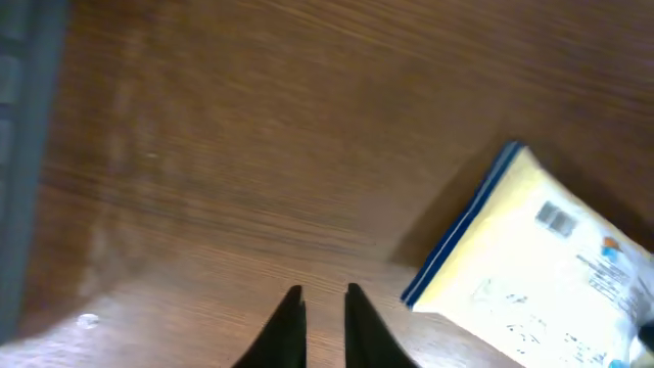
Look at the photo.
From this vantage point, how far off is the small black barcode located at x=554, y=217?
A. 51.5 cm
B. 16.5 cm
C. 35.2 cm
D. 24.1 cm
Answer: D
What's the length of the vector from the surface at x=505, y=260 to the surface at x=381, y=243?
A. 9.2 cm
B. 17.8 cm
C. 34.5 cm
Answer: A
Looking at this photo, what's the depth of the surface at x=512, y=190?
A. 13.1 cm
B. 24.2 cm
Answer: B
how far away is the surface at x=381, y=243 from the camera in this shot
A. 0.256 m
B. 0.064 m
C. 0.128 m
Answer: A
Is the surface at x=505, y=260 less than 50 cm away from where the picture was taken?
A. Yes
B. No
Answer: A
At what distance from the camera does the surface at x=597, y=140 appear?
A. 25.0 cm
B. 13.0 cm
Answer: A
